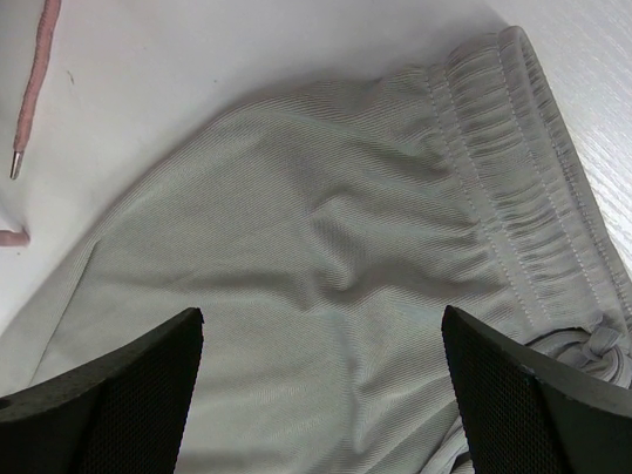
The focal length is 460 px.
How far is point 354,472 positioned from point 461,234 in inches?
5.80

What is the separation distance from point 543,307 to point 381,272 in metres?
0.068

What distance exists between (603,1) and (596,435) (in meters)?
0.160

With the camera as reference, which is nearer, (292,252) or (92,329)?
(292,252)

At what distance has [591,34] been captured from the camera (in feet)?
0.540

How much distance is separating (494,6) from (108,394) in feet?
0.578

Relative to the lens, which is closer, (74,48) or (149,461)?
(149,461)

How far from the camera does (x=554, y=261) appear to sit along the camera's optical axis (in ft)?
0.573

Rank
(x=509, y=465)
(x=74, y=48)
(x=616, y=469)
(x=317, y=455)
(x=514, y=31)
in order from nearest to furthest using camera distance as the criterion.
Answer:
(x=616, y=469), (x=509, y=465), (x=514, y=31), (x=74, y=48), (x=317, y=455)

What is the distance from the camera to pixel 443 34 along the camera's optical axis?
6.92 inches

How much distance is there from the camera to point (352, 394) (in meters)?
0.230

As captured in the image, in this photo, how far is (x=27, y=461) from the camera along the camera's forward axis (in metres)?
0.062

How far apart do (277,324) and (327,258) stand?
4.9 centimetres

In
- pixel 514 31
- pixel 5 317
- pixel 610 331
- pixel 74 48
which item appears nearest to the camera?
pixel 514 31

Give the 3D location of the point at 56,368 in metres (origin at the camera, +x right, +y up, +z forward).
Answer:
(-0.162, -0.083, 0.285)

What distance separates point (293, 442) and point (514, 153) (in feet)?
0.639

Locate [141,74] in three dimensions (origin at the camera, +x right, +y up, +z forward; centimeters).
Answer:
(-7.9, 7.3, 21.0)

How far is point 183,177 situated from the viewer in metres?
0.220

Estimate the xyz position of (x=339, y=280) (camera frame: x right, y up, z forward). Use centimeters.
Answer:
(1.1, -2.0, 21.0)

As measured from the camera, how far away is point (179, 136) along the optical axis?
0.216 meters

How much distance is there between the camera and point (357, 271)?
0.677ft

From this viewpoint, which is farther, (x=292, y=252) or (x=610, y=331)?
(x=292, y=252)

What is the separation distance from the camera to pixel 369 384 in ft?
0.719
